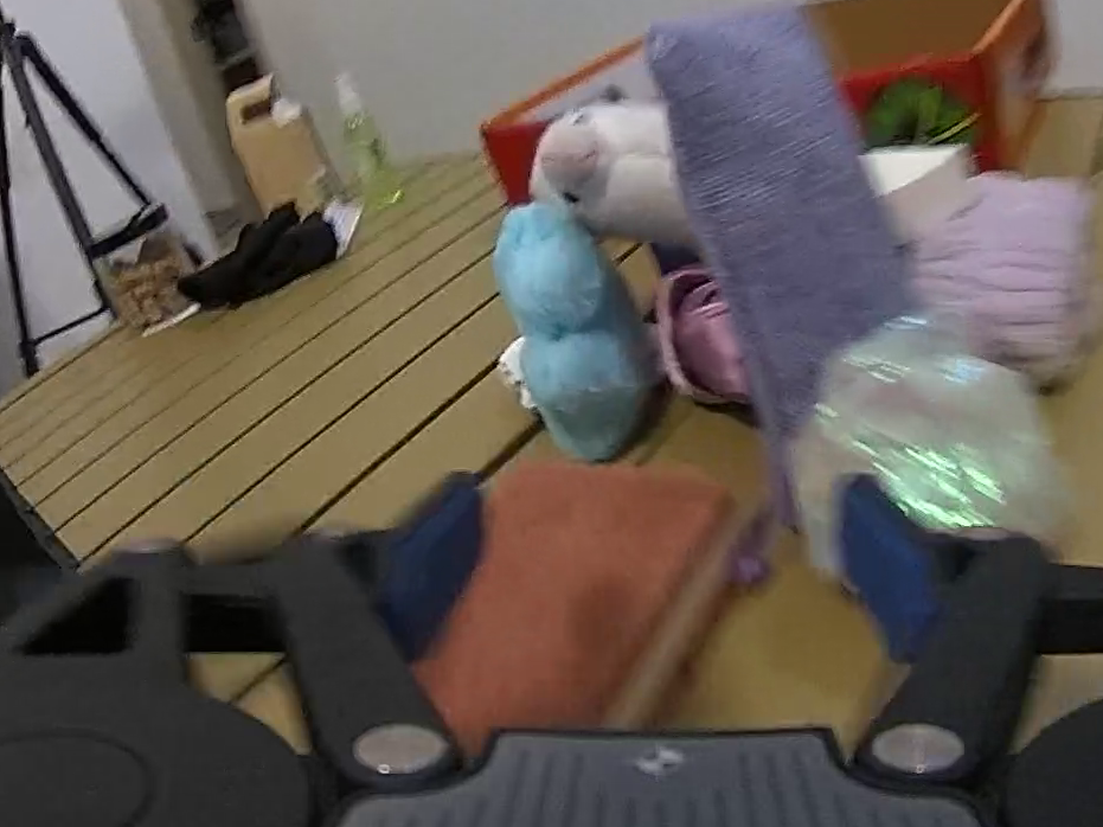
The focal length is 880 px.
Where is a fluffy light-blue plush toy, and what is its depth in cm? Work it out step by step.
Pixel: (585, 339)
Opposite edges: (524, 343), (637, 313)
Span in pixels = √((637 − 524)² + (343 − 313)²) = 117 px
Real span ≈ 4.2 cm
Depth = focal length × real span ÷ span in pixels = 880 × 4.2 ÷ 117 = 31.6 cm
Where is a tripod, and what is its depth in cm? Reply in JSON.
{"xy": [12, 56], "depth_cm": 95.1}
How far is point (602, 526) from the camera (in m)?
0.223
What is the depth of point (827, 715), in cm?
18.2
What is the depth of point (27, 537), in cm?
89.6
